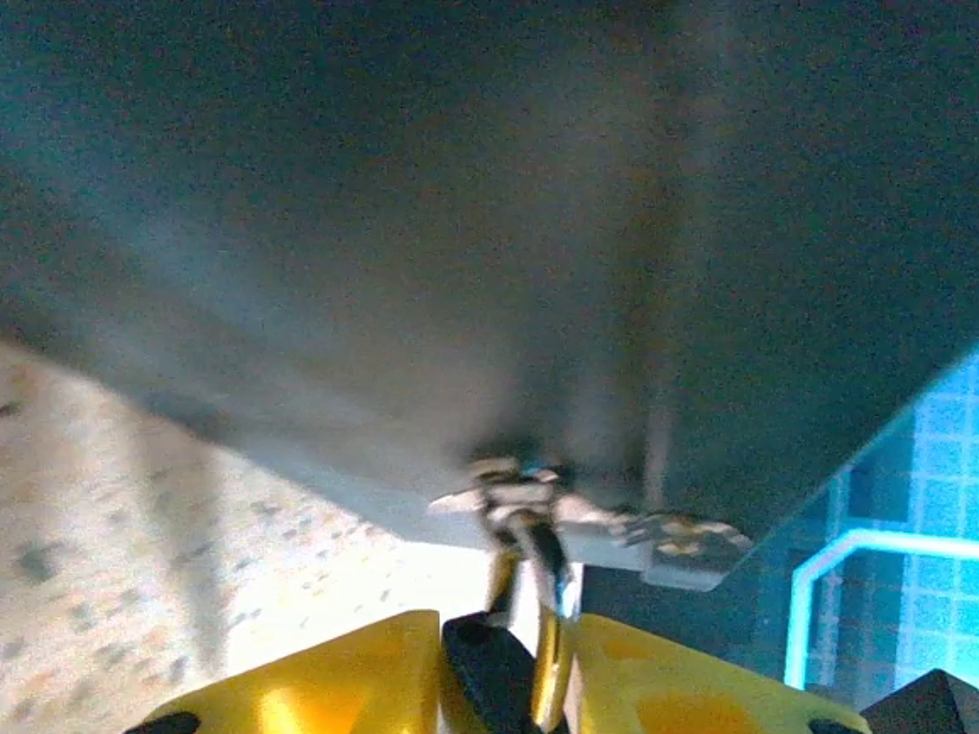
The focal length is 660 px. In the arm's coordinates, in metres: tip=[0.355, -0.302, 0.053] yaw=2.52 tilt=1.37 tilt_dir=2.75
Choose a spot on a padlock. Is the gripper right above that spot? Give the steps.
Padlock: at (494, 685)
Where the gripper would land: (499, 646)
Gap right in the image ≈ -0.006 m
Gap up in the image ≈ -0.002 m
Image right, in the arm's axes = (cos(yaw), sin(yaw)) = (cos(2.52), sin(2.52)) = (-0.813, 0.582)
Image up, in the arm's axes = (-sin(yaw), cos(yaw)) = (-0.582, -0.813)
Move = gap right × image right + gap up × image up = -0.006 × (-0.813, 0.582) + (-0.002) × (-0.582, -0.813) = (0.006, -0.002) m
Target = tip + move = (0.355, -0.302) + (0.006, -0.002) = (0.361, -0.304) m
Length of the move = √(0.006² + (-0.002)²) = 0.006 m
Lined up (within 0.02 m)? 0.006 < 0.02, so yes
